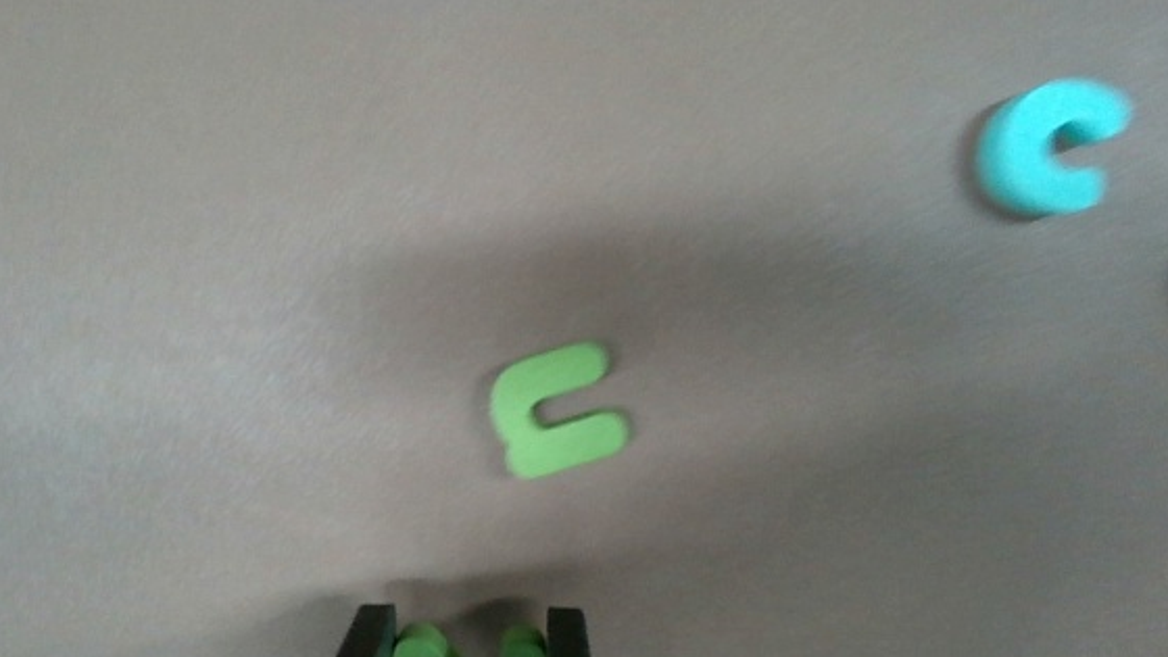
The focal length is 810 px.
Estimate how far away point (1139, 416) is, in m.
0.164
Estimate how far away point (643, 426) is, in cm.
16.5
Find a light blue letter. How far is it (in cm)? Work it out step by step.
Pixel: (1043, 151)
Endpoints: (1022, 214), (1070, 81)
Size in pixels = sqrt((1070 - 1022)^2 + (214 - 81)^2) = 141 px
True size: about 2.6 cm
Depth = focal length * true size / size in pixels = 810 * 2.6 / 141 = 14.9 cm
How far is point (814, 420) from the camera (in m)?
0.165
